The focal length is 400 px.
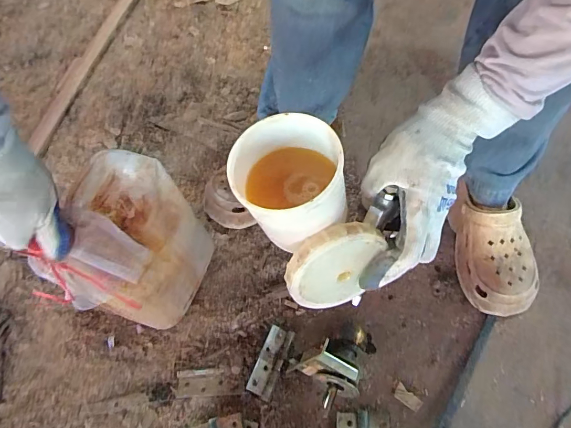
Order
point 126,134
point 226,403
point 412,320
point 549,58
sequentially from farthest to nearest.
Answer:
point 126,134, point 412,320, point 226,403, point 549,58

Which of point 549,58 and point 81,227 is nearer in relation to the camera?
point 549,58

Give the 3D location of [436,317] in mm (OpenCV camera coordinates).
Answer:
(252, 173, 665)

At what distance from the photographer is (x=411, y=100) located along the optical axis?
90.0 cm

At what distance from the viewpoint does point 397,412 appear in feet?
1.957

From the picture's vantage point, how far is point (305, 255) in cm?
31.2

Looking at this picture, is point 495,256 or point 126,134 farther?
point 126,134

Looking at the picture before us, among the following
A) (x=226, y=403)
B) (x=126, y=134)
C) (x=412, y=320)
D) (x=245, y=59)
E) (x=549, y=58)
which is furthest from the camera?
(x=245, y=59)

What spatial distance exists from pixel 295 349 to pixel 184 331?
0.605 ft

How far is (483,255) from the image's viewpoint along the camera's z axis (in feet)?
2.098

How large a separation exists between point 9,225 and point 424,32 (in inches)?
38.38

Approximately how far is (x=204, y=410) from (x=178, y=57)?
778mm

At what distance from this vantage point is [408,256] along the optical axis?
0.315m

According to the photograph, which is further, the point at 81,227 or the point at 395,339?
the point at 395,339

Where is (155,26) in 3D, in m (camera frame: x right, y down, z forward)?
(-0.333, -0.480, 1.042)

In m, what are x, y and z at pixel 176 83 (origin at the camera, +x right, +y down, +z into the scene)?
(-0.254, -0.304, 0.944)

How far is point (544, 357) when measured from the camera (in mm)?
618

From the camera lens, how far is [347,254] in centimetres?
32.0

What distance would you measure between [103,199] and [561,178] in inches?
32.16

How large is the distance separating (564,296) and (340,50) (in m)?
0.545

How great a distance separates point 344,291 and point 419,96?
68.6 cm

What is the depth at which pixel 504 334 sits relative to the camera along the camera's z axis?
2.102ft

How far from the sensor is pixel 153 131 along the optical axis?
85.6 centimetres
